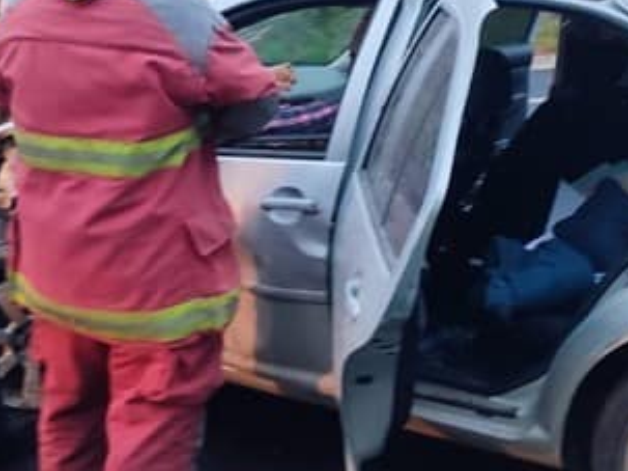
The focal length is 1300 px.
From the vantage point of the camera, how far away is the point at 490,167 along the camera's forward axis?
4.01 metres

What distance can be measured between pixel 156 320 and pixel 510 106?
5.88 ft

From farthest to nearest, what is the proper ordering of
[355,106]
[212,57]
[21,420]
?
[21,420] → [355,106] → [212,57]

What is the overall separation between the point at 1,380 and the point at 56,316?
1.27 meters

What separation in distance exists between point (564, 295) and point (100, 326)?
129 centimetres

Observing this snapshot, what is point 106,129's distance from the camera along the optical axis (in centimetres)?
281

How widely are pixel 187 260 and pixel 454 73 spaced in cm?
72

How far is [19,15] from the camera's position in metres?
2.93

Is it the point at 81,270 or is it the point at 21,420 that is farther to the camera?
the point at 21,420

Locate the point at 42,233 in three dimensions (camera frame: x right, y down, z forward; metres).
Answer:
(-0.60, -0.01, 2.95)

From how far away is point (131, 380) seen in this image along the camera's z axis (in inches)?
117

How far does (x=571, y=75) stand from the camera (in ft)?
13.1

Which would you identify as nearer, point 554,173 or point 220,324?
point 220,324

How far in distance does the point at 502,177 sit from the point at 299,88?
69cm

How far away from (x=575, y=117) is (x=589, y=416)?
1.16 m

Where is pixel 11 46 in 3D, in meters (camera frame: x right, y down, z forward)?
(-0.67, -0.42, 2.92)

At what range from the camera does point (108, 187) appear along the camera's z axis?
284cm

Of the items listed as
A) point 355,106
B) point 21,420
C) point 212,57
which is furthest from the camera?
point 21,420

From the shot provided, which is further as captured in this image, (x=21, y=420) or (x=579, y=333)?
(x=21, y=420)

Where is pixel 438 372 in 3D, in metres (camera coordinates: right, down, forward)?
(0.33, 0.36, 3.43)

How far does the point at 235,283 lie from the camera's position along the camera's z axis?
10.0 ft

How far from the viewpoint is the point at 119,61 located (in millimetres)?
2771

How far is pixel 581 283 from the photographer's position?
11.5 feet
